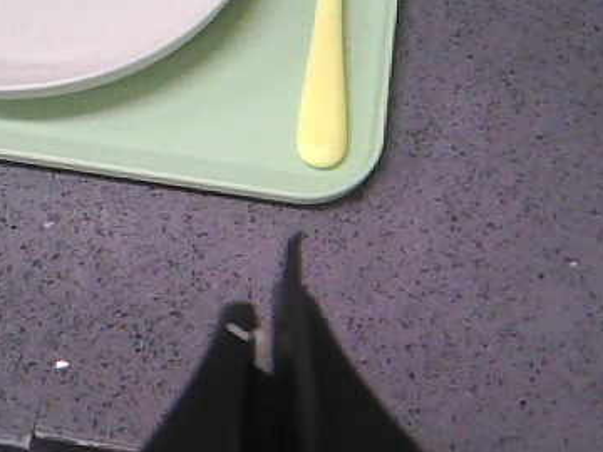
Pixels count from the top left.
the pale-yellow fork at (x=327, y=32) depth (from camera): 39 cm
the point at (x=508, y=349) depth (from camera): 33 cm
the point at (x=310, y=395) depth (from camera): 9 cm
the point at (x=335, y=35) depth (from camera): 39 cm
the point at (x=369, y=318) depth (from camera): 33 cm
the point at (x=148, y=166) depth (from camera): 35 cm
nearer of the point at (x=501, y=355) and the point at (x=473, y=56): The point at (x=501, y=355)
